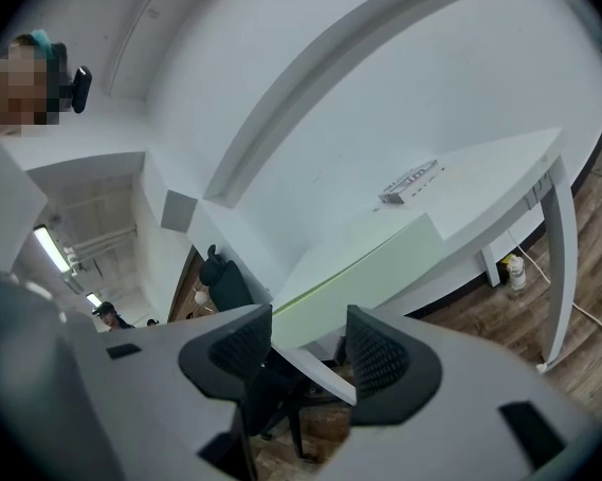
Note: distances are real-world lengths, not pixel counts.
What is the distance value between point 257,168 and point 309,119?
411mm

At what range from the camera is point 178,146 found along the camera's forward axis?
0.913 meters

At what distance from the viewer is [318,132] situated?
0.687 meters

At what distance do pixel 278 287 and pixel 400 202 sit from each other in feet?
2.788

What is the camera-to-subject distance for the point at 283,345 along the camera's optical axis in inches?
7.94

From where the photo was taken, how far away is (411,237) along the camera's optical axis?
147 millimetres

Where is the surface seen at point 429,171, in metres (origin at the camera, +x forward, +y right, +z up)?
(0.350, 0.361, 0.190)

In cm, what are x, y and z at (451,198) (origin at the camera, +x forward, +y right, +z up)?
(21.2, 26.6, 7.1)

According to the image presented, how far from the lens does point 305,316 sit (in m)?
0.189

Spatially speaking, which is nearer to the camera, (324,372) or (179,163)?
(324,372)

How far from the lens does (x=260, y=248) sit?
1091mm

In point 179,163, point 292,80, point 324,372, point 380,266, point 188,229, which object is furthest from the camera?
point 188,229

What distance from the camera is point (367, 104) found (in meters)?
0.547

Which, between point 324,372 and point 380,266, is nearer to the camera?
point 380,266

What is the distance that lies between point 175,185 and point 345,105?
1.115m

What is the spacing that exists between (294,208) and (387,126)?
63.4 centimetres

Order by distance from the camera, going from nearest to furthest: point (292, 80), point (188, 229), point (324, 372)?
1. point (324, 372)
2. point (292, 80)
3. point (188, 229)

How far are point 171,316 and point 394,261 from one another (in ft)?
16.608

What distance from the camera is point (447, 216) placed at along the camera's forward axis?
0.188m

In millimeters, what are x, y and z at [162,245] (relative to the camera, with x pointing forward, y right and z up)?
(1700, -1766, -94)

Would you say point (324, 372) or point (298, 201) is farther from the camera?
point (298, 201)

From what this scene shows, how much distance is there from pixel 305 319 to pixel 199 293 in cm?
169.6

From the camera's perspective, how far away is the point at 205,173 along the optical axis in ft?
2.891
